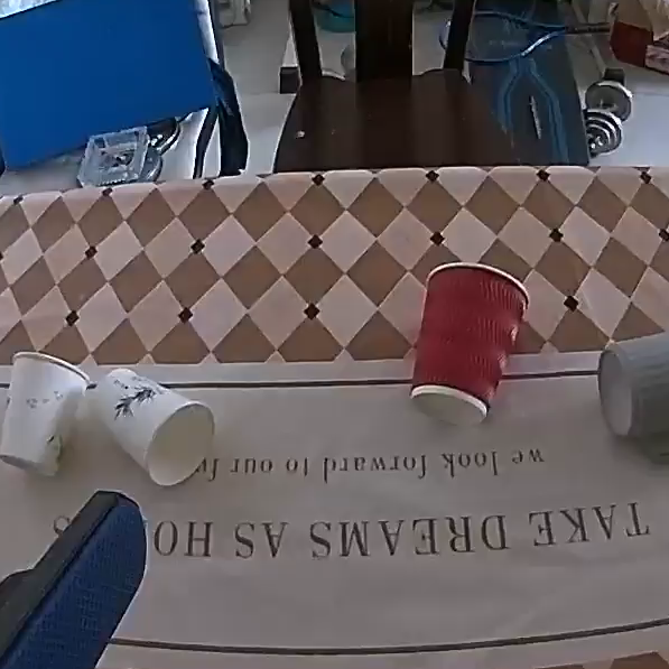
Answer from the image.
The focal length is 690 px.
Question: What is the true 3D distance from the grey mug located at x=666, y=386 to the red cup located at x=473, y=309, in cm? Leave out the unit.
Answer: 16.3

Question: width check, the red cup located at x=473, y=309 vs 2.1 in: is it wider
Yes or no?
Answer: Yes

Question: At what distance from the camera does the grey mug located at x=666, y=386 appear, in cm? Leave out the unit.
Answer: 51.0

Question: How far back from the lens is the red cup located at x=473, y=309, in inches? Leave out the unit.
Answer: 21.4

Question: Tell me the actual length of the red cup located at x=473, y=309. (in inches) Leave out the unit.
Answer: 5.0

